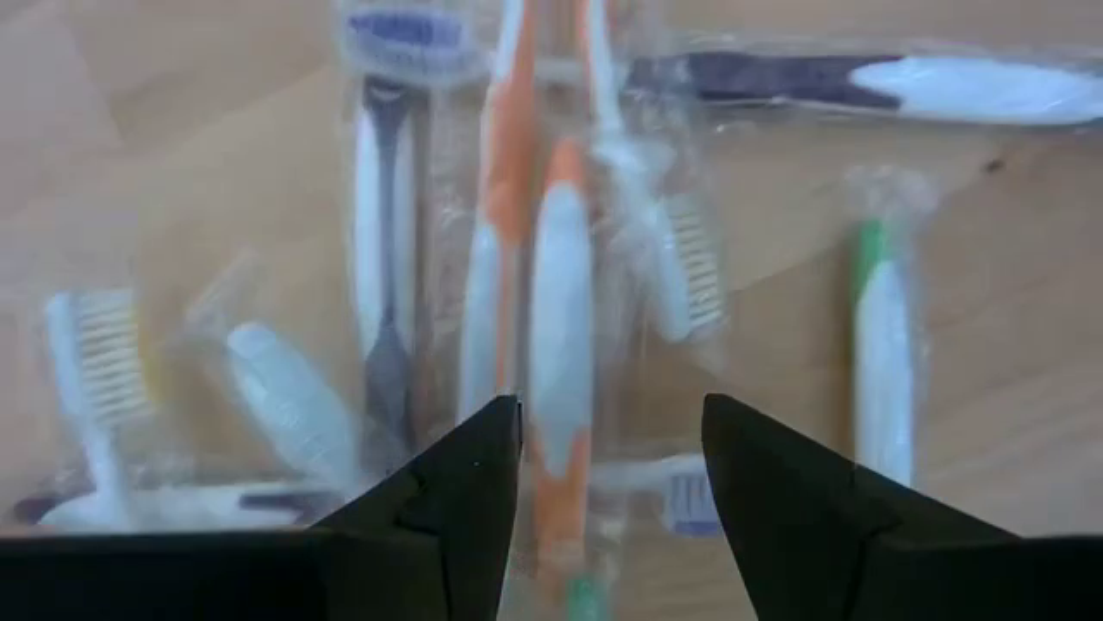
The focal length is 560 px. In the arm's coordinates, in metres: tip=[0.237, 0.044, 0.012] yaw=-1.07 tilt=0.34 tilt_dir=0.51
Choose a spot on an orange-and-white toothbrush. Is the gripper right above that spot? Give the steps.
Orange-and-white toothbrush: at (560, 328)
Going straight down, the gripper lands at: (599, 396)
Error right in the picture ≈ -0.010 m
Error up in the picture ≈ 0.016 m
Picture right, in the arm's axes = (cos(yaw), sin(yaw)) = (cos(-1.07), sin(-1.07)) = (0.480, -0.877)
Picture up, in the arm's axes = (-sin(yaw), cos(yaw)) = (0.877, 0.480)
Move = error right × picture right + error up × picture up = -0.010 × (0.480, -0.877) + 0.016 × (0.877, 0.480) = (0.009, 0.016) m
Goal = tip + move = (0.237, 0.044) + (0.009, 0.016) = (0.246, 0.060) m
Distance to move = √(0.009² + 0.016²) = 0.018 m
Lined up (within 0.02 m)? 0.018 < 0.02, so yes
